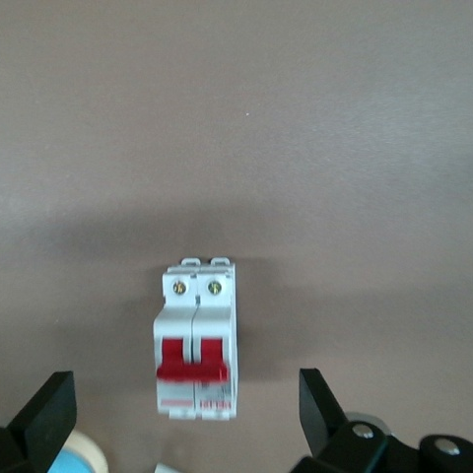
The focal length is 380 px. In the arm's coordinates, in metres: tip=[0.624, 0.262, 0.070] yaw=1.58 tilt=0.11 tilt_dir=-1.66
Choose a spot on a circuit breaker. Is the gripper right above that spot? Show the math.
Circuit breaker: at (197, 350)
Going straight down, the gripper lands at: (189, 369)
Gap right in the picture ≈ 0.003 m
Gap up in the picture ≈ 0.007 m
Picture right, in the arm's axes = (cos(yaw), sin(yaw)) = (cos(1.58), sin(1.58)) = (-0.009, 1.000)
Picture up, in the arm's axes = (-sin(yaw), cos(yaw)) = (-1.000, -0.009)
Move = gap right × picture right + gap up × picture up = 0.003 × (-0.009, 1.000) + 0.007 × (-1.000, -0.009) = (-0.007, 0.003) m
Target = tip + move = (0.624, 0.262) + (-0.007, 0.003) = (0.617, 0.265) m
Length of the move = √((-0.007)² + 0.003²) = 0.008 m
Lined up (within 0.02 m)? 0.008 < 0.02, so yes
